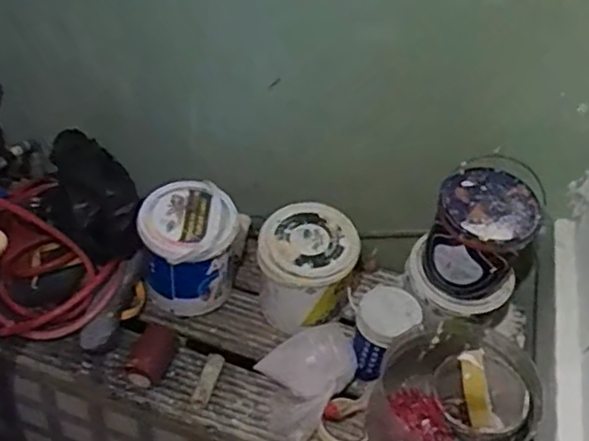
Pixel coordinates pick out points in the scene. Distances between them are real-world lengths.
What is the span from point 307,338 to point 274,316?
139 millimetres

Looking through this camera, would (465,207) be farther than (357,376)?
No

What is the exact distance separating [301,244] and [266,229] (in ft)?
0.228

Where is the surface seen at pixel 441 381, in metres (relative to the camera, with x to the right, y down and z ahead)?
(0.244, 0.269, 1.108)

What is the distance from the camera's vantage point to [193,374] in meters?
1.160

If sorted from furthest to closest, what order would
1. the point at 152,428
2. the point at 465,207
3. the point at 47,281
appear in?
the point at 47,281
the point at 152,428
the point at 465,207

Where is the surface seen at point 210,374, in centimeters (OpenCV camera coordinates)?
(-14.8, 27.3, 116.0)

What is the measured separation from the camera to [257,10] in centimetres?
108.2

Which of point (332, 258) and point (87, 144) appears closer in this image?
point (332, 258)

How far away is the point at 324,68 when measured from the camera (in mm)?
1276

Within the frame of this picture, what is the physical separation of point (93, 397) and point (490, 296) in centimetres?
69.9

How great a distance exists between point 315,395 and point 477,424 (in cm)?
26.0

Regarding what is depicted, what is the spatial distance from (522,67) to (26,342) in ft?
3.125

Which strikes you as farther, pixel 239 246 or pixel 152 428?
pixel 239 246

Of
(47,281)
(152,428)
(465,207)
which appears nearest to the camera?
(465,207)

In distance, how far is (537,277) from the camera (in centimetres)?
129.8

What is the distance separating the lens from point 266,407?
1145 millimetres

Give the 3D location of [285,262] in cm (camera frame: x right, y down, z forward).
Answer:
(-1.6, 7.2, 113.0)

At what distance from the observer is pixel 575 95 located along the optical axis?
104.1 cm

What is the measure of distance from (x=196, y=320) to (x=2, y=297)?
0.355m

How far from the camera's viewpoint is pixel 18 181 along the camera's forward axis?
139.7cm

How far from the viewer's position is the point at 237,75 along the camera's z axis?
122.7 centimetres

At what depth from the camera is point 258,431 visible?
1.112 metres
